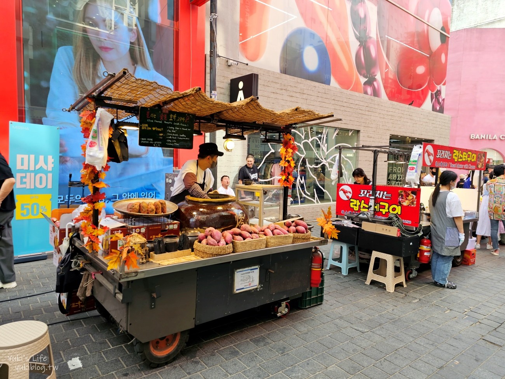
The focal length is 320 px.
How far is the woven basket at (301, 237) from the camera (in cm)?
407.8
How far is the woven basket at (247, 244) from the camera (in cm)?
350.8
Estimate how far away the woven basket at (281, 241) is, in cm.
380.5
